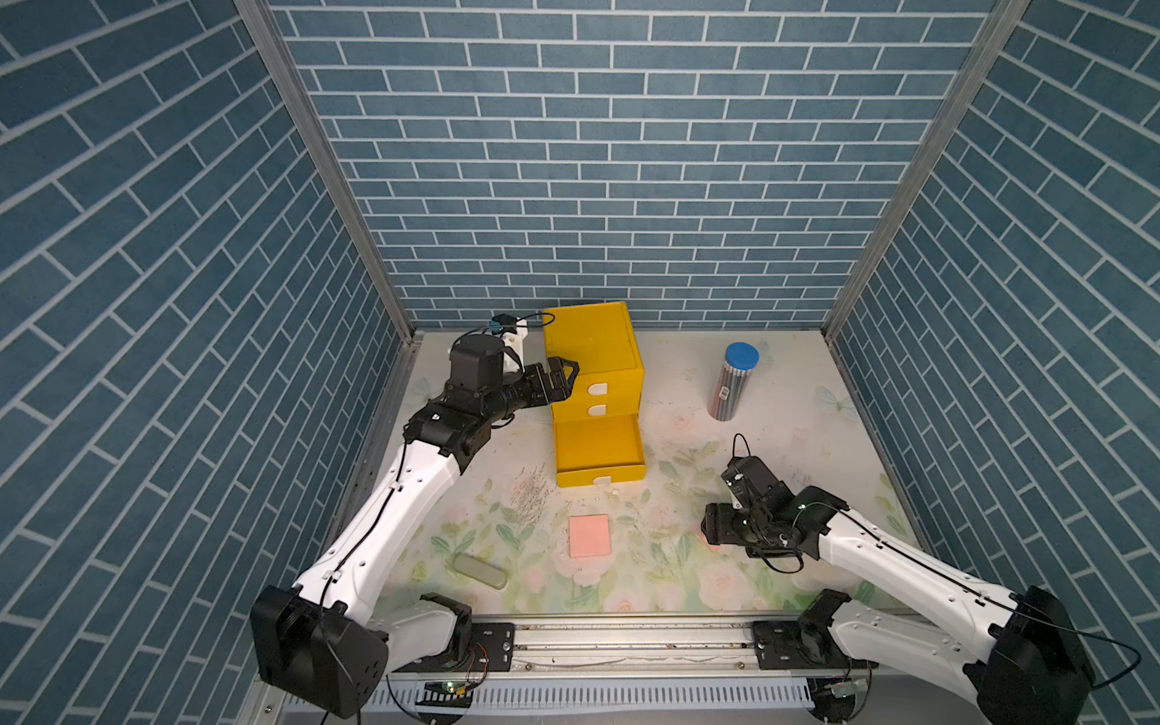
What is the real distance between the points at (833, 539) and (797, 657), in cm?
34.0
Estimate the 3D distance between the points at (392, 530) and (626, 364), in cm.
52.8
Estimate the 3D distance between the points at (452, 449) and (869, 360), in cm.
104.6
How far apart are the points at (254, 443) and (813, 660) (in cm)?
96.9
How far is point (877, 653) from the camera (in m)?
0.584
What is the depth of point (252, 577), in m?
0.717
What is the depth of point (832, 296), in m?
1.194
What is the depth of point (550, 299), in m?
1.194
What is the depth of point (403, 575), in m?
0.834
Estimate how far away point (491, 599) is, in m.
0.800
